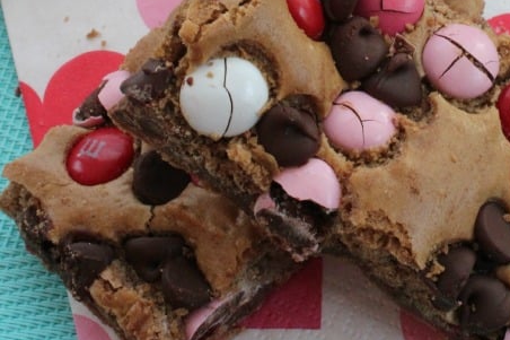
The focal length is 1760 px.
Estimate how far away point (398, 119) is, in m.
0.283
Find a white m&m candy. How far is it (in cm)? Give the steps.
Location: (223, 97)
Opposite edges: (183, 114), (264, 79)
Size in the image = sqrt((264 - 183)**2 + (114 - 79)**2) = 88 px
Real size ~ 1.4 cm
Depth = focal length * real size / size in the image = 1760 * 1.4 / 88 = 28.0 cm
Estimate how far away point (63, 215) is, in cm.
29.1
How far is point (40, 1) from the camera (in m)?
0.334
